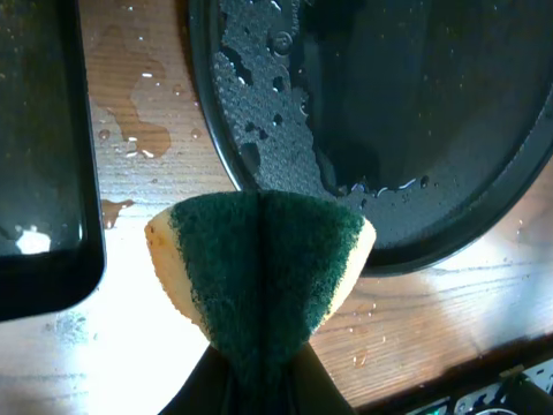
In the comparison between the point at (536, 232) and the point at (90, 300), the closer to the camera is the point at (90, 300).
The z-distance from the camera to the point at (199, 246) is 0.079 metres.
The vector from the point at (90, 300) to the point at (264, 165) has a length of 0.136 metres.
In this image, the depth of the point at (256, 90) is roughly 0.222 metres.
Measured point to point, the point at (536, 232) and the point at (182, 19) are 0.432 metres apart.
